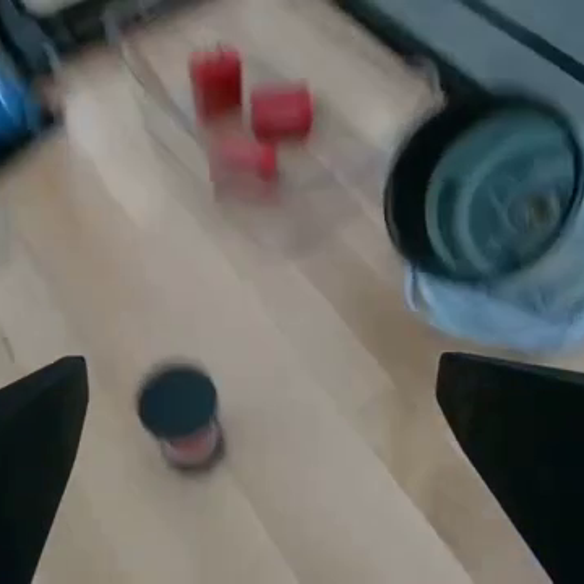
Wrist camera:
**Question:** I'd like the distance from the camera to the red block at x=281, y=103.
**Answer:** It's roughly 49.6 cm from the lens.

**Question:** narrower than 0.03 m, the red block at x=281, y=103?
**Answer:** no

